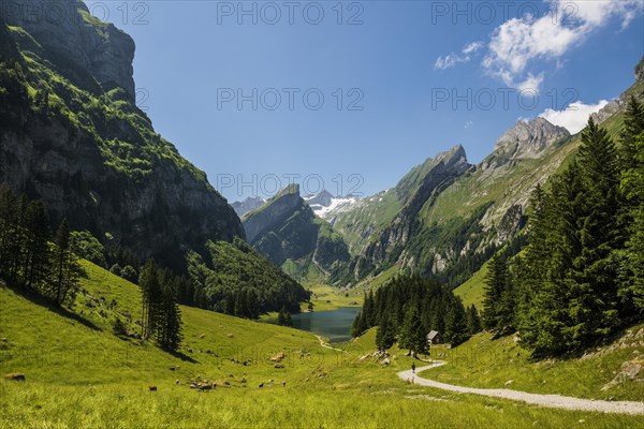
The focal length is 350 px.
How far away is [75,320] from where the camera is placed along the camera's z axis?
65.0m

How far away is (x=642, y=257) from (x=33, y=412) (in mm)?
37119

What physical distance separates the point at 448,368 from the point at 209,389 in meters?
36.5

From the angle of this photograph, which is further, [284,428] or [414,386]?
[414,386]

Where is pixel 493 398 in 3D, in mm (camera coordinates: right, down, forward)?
(12808, 13772, 26219)

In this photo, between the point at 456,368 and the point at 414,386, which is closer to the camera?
the point at 414,386

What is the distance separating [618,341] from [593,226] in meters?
10.4

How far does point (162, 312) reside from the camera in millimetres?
78938

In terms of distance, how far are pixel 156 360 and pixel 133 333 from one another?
14.6 meters

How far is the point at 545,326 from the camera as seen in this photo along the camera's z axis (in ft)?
114

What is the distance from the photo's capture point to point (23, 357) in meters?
46.2

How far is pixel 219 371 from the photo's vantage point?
74562mm

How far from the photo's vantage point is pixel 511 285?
244 feet

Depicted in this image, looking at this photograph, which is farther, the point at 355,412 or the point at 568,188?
the point at 568,188

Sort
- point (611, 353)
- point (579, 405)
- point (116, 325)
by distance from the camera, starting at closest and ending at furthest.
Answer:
1. point (579, 405)
2. point (611, 353)
3. point (116, 325)

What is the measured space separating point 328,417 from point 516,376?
1063 inches

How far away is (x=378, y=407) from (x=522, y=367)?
26166 millimetres

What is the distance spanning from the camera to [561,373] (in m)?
29.0

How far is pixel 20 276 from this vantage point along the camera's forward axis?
2822 inches

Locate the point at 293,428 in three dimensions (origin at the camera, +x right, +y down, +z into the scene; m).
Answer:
(-1.12, 8.47, 13.86)

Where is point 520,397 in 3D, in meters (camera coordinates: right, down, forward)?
(15.47, 14.30, 27.38)

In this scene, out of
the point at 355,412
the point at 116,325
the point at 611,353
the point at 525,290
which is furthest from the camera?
the point at 116,325

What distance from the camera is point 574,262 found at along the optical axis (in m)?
32.0
